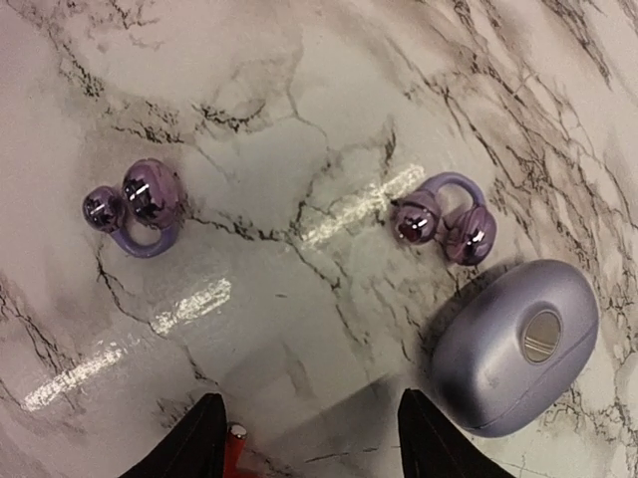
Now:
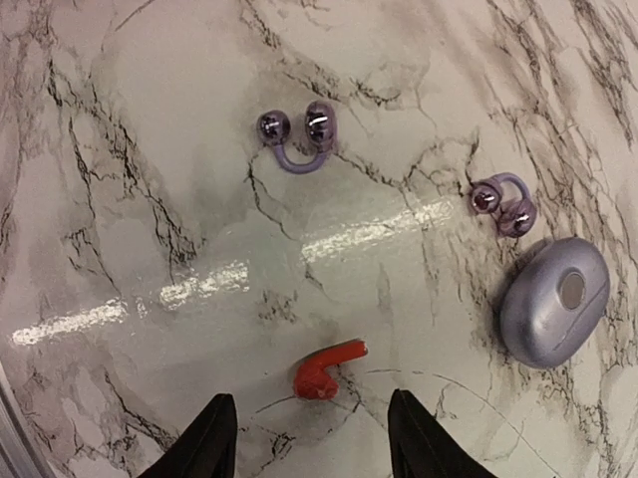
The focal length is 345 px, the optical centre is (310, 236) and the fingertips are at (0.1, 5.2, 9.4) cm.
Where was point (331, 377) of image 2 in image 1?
[262, 474]
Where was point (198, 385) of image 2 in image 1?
out of view
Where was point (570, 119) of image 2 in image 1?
[526, 69]
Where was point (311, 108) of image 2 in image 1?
[129, 175]
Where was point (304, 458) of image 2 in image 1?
out of view
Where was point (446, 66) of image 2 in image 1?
[328, 43]
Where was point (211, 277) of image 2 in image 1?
[101, 392]
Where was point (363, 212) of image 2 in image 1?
[244, 286]
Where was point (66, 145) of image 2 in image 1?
out of view
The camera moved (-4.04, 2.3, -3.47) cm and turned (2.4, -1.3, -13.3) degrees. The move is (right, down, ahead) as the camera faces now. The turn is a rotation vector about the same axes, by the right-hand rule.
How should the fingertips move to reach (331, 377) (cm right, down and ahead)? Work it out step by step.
Match in image 1: (262, 474)
Lens distortion: too large to triangulate
Depth by eye ≈ 12.2 cm
Right of the camera ≈ 0.8 cm
Down from the camera ≈ 5.3 cm
From the fingertips = (right, down, depth) - fingertips = (0.8, 5.3, 12.2) - (0.1, 5.2, 9.4) = (0.7, 0.1, 2.8) cm
Between the fingers? no
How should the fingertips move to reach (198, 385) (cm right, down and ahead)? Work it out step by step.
Match in image 1: out of view, so can't triangulate
Depth by eye ≈ 12.4 cm
Right of the camera ≈ -4.5 cm
Down from the camera ≈ 6.0 cm
From the fingertips = (right, down, depth) - fingertips = (-4.5, 6.0, 12.4) - (0.1, 5.2, 9.4) = (-4.6, 0.8, 3.0) cm
Between the fingers? no
